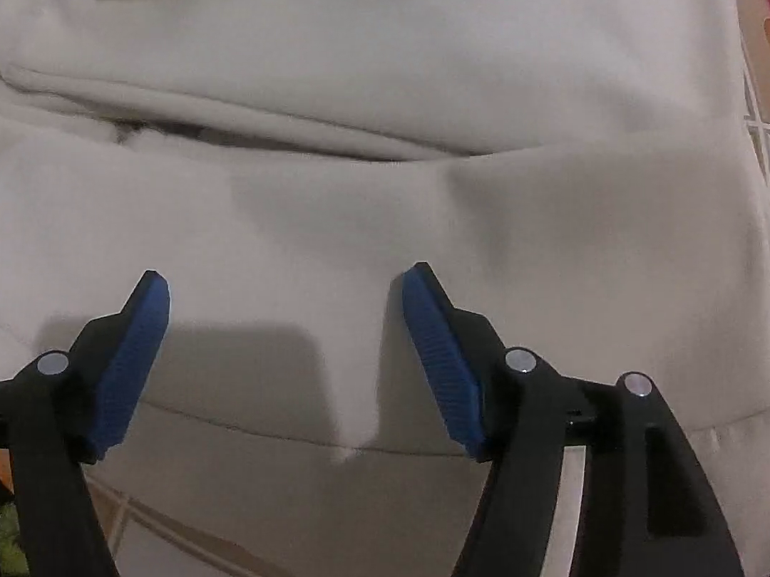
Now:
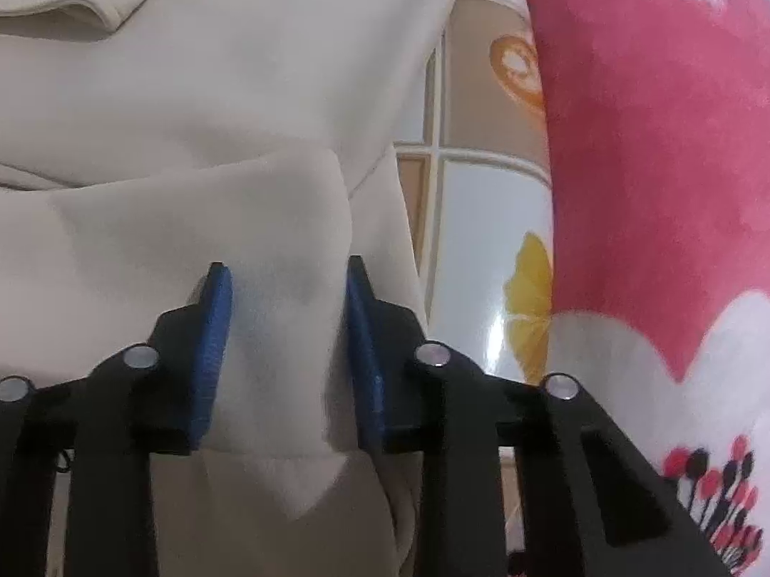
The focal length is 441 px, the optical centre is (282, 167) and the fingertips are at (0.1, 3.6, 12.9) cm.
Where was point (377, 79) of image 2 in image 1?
[717, 51]
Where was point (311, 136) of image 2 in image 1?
[693, 107]
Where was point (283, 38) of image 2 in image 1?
out of view
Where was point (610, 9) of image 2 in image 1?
out of view
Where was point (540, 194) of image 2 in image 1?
out of view
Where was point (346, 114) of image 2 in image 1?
[710, 86]
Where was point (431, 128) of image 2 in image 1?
[751, 103]
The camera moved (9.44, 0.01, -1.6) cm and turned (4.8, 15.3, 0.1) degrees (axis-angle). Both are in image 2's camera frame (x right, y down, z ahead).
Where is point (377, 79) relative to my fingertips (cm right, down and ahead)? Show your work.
Match in image 1: (717, 51)
Lens distortion: too large to triangulate
Depth by eye ≈ 15.2 cm
Right of the camera = (x - centre x) · depth / focal length = (377 - 282) · 15.2 / 441 = 3.3 cm
Down from the camera = (y - centre y) · depth / focal length = (79 - 167) · 15.2 / 441 = -3.0 cm
From the fingertips = (right, down, depth) - fingertips = (3.3, -3.0, 15.2) - (0.1, 3.6, 12.9) = (3.2, -6.6, 2.3) cm
Between the fingers? no
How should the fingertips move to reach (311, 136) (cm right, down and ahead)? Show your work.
Match in image 1: (693, 107)
Lens distortion: too large to triangulate
Depth by eye ≈ 14.1 cm
Right of the camera = (x - centre x) · depth / focal length = (311 - 282) · 14.1 / 441 = 0.9 cm
Down from the camera = (y - centre y) · depth / focal length = (136 - 167) · 14.1 / 441 = -1.0 cm
From the fingertips = (right, down, depth) - fingertips = (0.9, -1.0, 14.1) - (0.1, 3.6, 12.9) = (0.8, -4.6, 1.2) cm
Between the fingers? no
